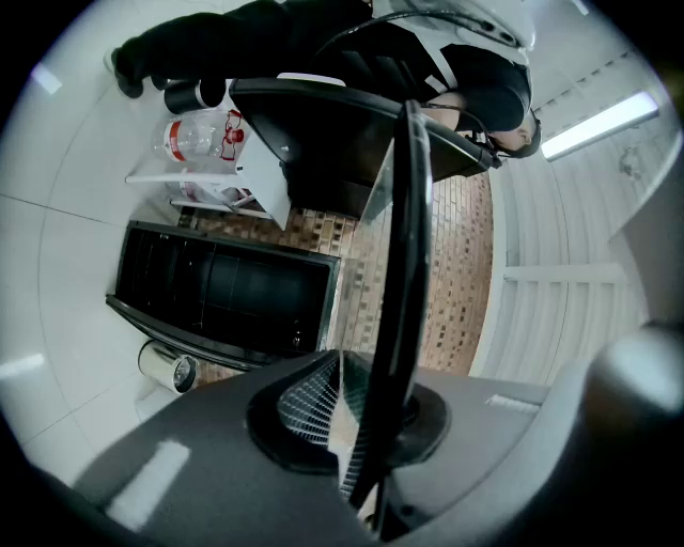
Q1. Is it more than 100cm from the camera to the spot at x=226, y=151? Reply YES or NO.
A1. NO

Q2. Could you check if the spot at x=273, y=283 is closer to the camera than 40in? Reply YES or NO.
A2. YES

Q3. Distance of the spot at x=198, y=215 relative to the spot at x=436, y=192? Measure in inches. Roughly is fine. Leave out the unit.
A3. 67

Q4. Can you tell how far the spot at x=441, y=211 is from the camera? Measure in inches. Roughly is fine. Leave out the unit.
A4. 43

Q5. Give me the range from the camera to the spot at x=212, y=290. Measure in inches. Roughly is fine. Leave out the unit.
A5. 26

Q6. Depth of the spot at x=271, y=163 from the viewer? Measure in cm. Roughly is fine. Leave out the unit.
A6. 47

